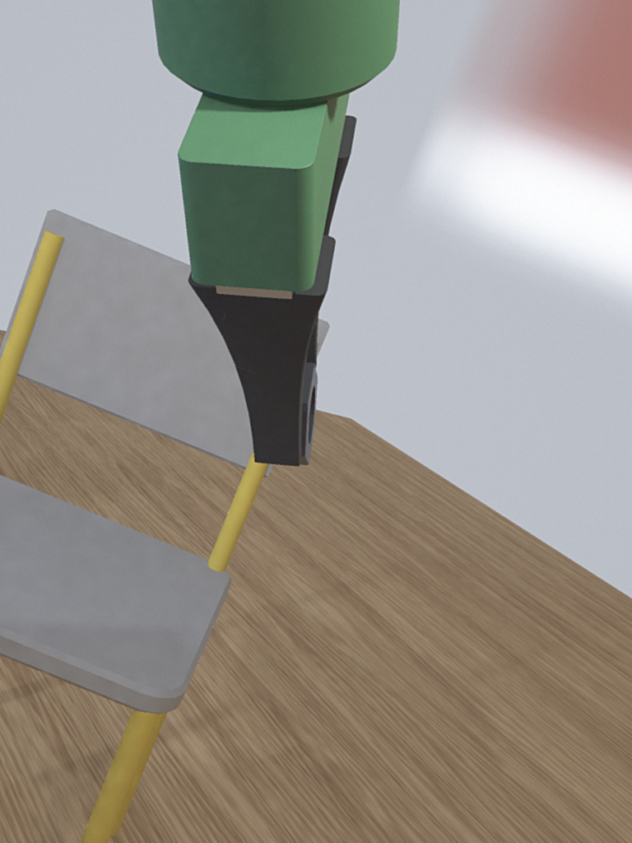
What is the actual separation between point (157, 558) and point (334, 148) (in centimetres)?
111.5

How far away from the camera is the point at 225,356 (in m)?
1.304

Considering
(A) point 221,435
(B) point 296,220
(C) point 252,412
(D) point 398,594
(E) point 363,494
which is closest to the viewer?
(B) point 296,220

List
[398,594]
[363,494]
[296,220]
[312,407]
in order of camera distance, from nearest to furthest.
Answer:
[296,220]
[312,407]
[398,594]
[363,494]

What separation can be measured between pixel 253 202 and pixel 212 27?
0.038 m

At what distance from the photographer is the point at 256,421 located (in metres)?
0.286

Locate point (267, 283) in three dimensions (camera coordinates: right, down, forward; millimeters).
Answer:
(-11, -32, 216)

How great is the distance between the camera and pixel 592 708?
2740 mm

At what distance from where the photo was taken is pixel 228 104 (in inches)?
8.33

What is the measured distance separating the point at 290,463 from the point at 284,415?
0.025 meters

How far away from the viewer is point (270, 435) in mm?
291

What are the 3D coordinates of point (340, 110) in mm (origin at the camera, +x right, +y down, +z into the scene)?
(7, -84, 253)

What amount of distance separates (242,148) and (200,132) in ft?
0.038

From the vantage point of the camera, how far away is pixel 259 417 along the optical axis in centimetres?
28.4

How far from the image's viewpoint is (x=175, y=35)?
0.207m

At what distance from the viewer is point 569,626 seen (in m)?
3.445

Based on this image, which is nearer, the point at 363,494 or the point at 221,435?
the point at 221,435

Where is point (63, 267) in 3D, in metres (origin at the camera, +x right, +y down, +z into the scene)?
(-0.351, -0.213, 1.296)

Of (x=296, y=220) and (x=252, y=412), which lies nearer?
(x=296, y=220)

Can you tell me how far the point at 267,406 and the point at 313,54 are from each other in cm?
10.8

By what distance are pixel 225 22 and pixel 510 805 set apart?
81.49 inches

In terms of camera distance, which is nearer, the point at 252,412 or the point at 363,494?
the point at 252,412

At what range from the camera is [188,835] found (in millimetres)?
1500
